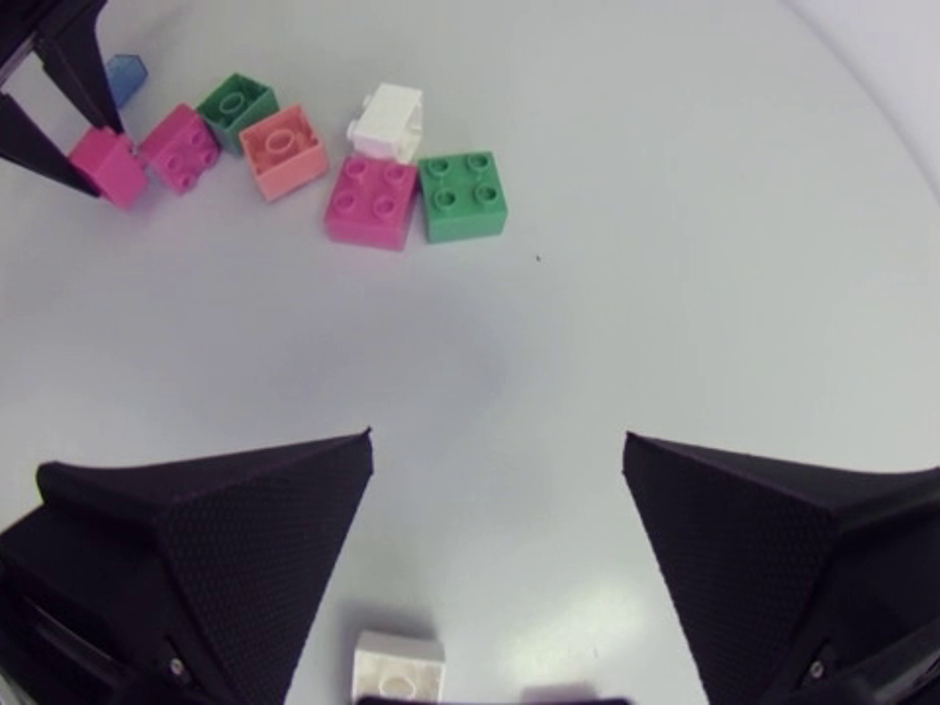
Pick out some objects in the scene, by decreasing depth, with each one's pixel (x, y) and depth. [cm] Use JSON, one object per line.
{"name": "green toy brick", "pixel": [463, 194], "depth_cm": 16.8}
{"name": "green toy brick", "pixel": [237, 102], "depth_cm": 16.7}
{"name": "white toy brick", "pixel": [388, 126], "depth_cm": 15.8}
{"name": "white toy brick", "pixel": [396, 668], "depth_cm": 11.6}

